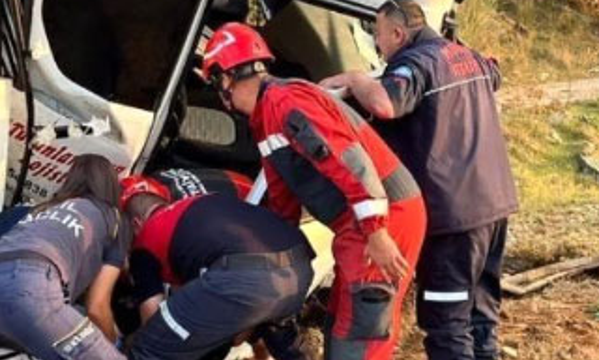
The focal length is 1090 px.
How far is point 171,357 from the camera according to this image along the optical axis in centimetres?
359

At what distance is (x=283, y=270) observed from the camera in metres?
3.65

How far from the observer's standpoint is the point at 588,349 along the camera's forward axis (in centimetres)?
521

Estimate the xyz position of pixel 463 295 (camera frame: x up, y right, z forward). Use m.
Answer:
(-0.44, 0.62, 4.23)

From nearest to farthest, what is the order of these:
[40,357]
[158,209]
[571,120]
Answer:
[40,357]
[158,209]
[571,120]

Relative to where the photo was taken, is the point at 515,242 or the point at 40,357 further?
the point at 515,242

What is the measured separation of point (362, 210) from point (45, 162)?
1361mm

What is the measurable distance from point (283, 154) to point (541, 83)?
13687 mm

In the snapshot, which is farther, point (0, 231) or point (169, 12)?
point (169, 12)

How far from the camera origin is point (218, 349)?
3998mm

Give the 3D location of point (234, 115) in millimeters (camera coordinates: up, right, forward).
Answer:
(322, -322, 5429)

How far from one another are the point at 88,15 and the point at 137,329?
129 cm

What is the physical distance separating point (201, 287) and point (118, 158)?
971mm

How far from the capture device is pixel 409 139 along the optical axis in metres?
4.22

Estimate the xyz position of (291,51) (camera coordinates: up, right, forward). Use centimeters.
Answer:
(66, -4, 560)

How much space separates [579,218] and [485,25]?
7130mm

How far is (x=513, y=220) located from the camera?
8926 mm

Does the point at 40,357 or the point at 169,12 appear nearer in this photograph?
the point at 40,357

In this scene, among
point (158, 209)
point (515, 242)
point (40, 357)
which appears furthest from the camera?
point (515, 242)

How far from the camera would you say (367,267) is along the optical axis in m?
3.72

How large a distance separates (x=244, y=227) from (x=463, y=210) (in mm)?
938

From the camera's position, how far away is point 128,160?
4361mm

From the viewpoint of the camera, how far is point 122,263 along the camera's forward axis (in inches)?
147
